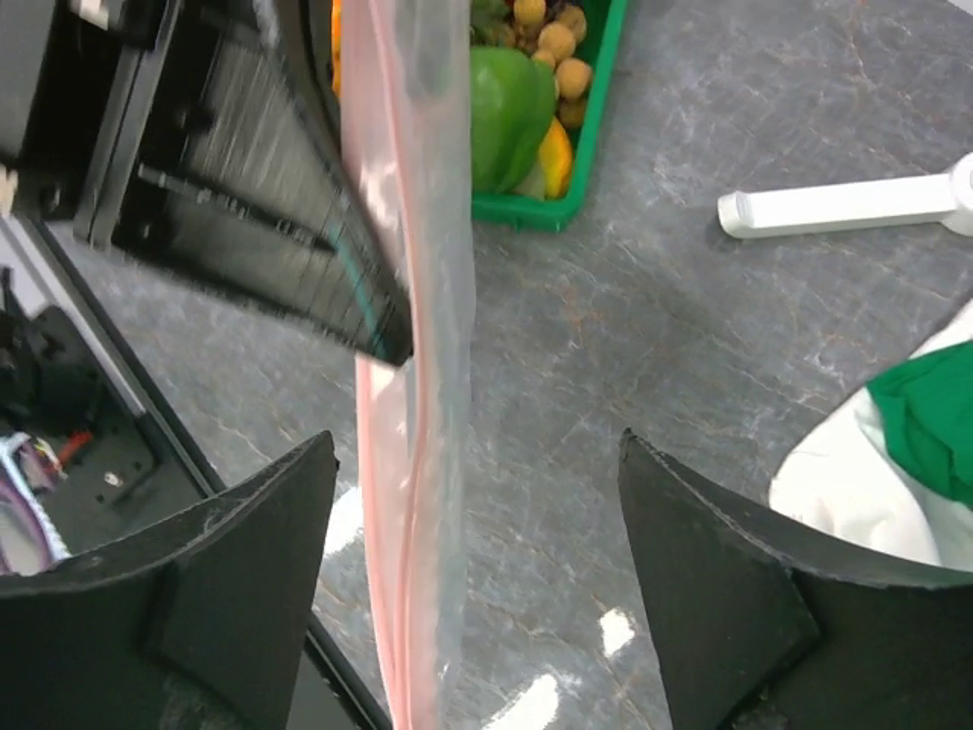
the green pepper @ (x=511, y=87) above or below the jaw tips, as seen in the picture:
above
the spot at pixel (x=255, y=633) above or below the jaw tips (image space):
below
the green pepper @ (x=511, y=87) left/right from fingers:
2.2 centimetres right
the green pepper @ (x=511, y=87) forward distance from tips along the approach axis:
29.8 centimetres
